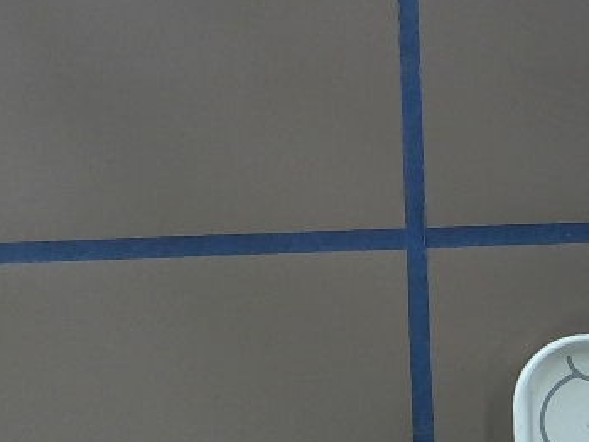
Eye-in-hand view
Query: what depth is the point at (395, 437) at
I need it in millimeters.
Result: 371
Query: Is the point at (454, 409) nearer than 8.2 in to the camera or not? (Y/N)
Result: N
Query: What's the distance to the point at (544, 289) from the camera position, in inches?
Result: 14.5
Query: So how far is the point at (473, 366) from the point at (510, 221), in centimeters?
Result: 7.2
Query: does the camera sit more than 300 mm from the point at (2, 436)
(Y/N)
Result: Y
